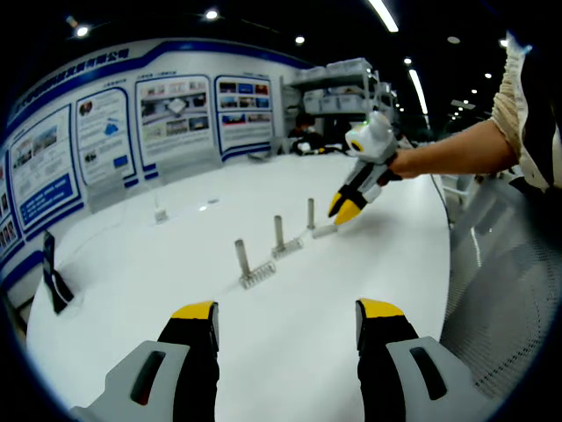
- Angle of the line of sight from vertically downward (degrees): 66
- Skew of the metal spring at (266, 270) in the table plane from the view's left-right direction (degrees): 41
